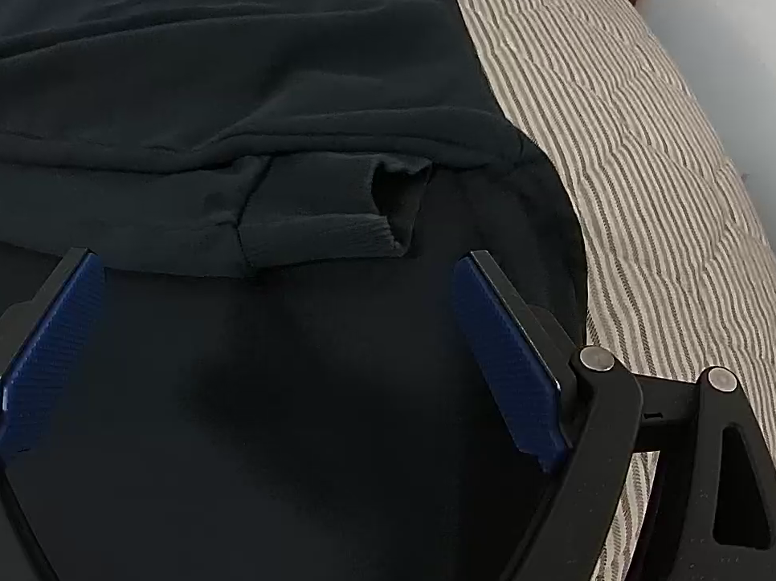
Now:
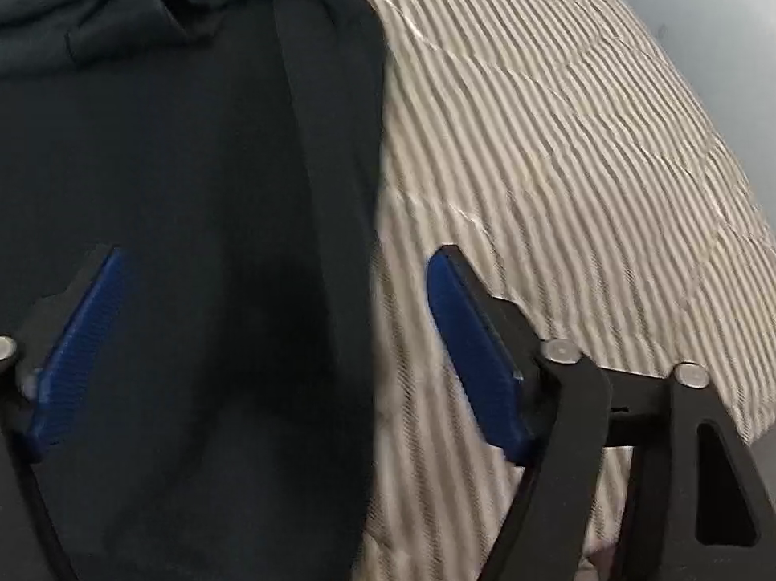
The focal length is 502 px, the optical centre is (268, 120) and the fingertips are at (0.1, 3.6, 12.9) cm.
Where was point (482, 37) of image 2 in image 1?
[641, 232]
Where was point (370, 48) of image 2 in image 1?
[572, 265]
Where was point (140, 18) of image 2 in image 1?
[331, 210]
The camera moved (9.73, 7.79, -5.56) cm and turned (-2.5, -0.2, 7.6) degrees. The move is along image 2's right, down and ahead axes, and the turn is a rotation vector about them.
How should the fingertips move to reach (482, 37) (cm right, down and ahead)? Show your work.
Match in image 1: (641, 232)
Lens distortion: too large to triangulate
Depth by eye: about 29.0 cm
Right of the camera: about 13.4 cm
Down from the camera: about -5.2 cm
Offset = (right, down, depth) - fingertips = (13.4, -5.2, 29.0) - (0.1, 3.6, 12.9) = (13.3, -8.8, 16.1) cm
Between the fingers? no
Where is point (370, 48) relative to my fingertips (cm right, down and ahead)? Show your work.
Match in image 1: (572, 265)
Lens distortion: too large to triangulate
Depth by eye: about 25.1 cm
Right of the camera = (x - centre x) * depth / focal length = (370 - 268) * 25.1 / 502 = 5.1 cm
Down from the camera = (y - centre y) * depth / focal length = (48 - 120) * 25.1 / 502 = -3.6 cm
Offset = (right, down, depth) - fingertips = (5.1, -3.6, 25.1) - (0.1, 3.6, 12.9) = (5.0, -7.2, 12.2) cm
Between the fingers? no
